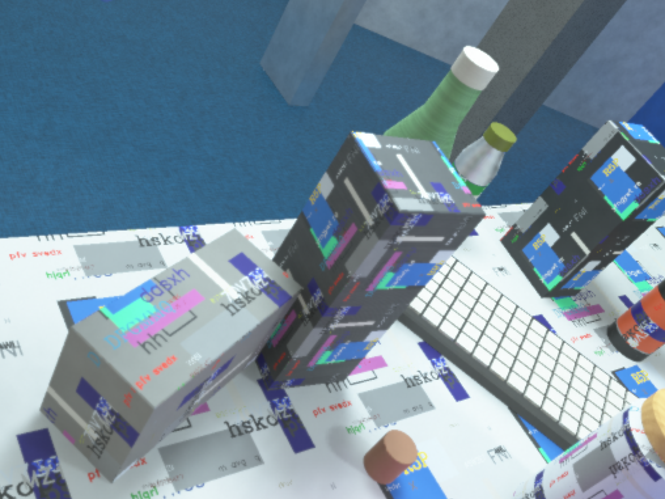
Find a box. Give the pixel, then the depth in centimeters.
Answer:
(364, 254), 44.2 centimeters

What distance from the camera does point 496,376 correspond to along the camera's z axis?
2.135 ft

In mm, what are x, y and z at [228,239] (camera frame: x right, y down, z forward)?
(-73, -7, 491)

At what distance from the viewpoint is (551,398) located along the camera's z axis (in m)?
0.66

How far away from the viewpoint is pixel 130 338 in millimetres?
394

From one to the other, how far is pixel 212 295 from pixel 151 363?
0.235 ft

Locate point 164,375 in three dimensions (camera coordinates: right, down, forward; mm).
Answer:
(-94, 70, 389)

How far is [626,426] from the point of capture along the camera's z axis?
489 mm

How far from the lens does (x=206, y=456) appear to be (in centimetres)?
46.9

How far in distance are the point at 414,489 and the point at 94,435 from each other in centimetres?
24.7

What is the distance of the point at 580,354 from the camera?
73.9 centimetres

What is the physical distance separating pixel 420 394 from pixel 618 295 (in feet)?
1.31

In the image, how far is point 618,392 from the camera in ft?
2.36

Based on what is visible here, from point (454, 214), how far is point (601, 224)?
362 mm

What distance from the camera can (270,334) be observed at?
520mm
